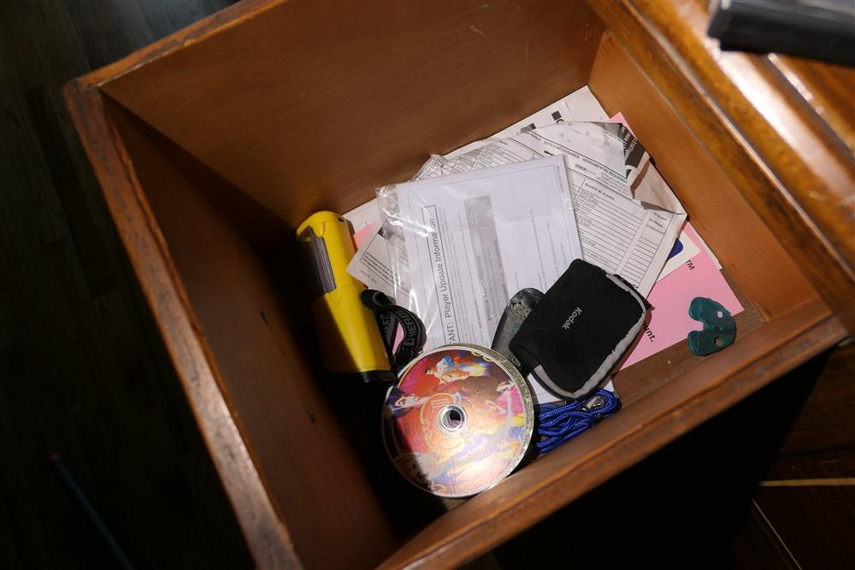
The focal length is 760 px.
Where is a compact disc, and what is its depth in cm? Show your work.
Location: (458, 420)
Edge pixels: (407, 478), (510, 363)
Apparent size = sqrt((510 - 407)^2 + (478 - 363)^2) = 154 px
Real size: about 12.3 cm
Depth = focal length * real size / apparent size = 760 * 12.3 / 154 = 60.7 cm
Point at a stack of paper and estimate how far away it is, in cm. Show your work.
Location: (536, 227)
Edge pixels: (355, 237), (690, 227)
Apparent size = sqrt((690 - 355)^2 + (237 - 227)^2) = 335 px
Real size: about 29.0 cm
Depth = focal length * real size / apparent size = 760 * 29.0 / 335 = 65.8 cm
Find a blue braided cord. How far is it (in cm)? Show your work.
Location: (572, 420)
Edge pixels: (535, 444), (616, 396)
Apparent size = sqrt((616 - 535)^2 + (444 - 396)^2) = 94 px
Real size: about 7.6 cm
Depth = focal length * real size / apparent size = 760 * 7.6 / 94 = 61.4 cm
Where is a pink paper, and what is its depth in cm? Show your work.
Location: (679, 301)
Edge pixels: (624, 367), (713, 263)
Apparent size = sqrt((713 - 624)^2 + (367 - 263)^2) = 137 px
Real size: about 11.7 cm
Depth = focal length * real size / apparent size = 760 * 11.7 / 137 = 64.9 cm
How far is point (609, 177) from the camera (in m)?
0.665
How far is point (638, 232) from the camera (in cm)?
65.7
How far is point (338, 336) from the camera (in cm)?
61.7
